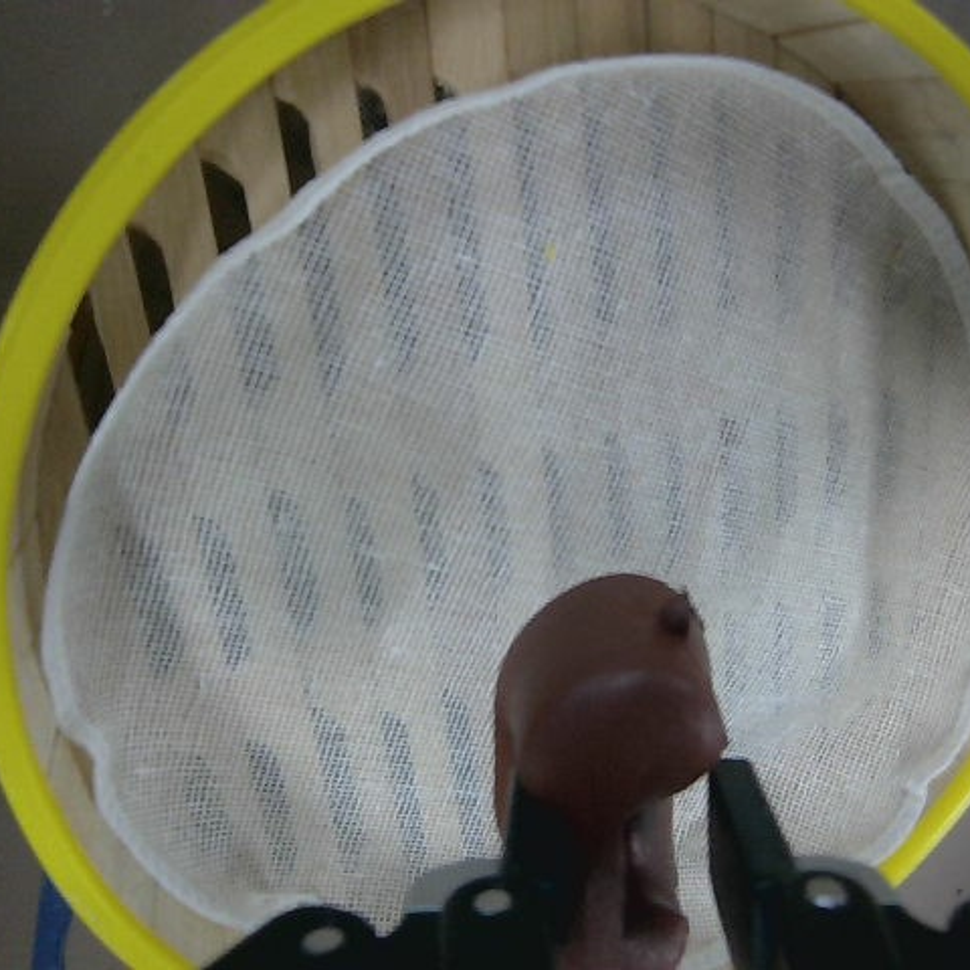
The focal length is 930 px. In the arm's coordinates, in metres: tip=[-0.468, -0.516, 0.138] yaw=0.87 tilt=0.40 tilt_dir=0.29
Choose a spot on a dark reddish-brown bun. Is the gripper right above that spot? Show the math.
Dark reddish-brown bun: pixel (607, 708)
Spot straight below the gripper: (633, 823)
Error right in the picture: about -0.013 m
Error up in the picture: about 0.037 m
Picture right, in the arm's axes = (cos(yaw), sin(yaw)) = (cos(0.87), sin(0.87)) = (0.645, 0.764)
Picture up, in the arm's axes = (-sin(yaw), cos(yaw)) = (-0.764, 0.645)
Move = error right * picture right + error up * picture up = -0.013 * (0.645, 0.764) + 0.037 * (-0.764, 0.645) = (-0.037, 0.014) m
New position = tip + move = (-0.468, -0.516) + (-0.037, 0.014) = (-0.505, -0.502) m
Length of the move = sqrt((-0.037)^2 + 0.014^2) = 0.040 m
Lined up (within 0.02 m)? 0.040 >= 0.02, so no
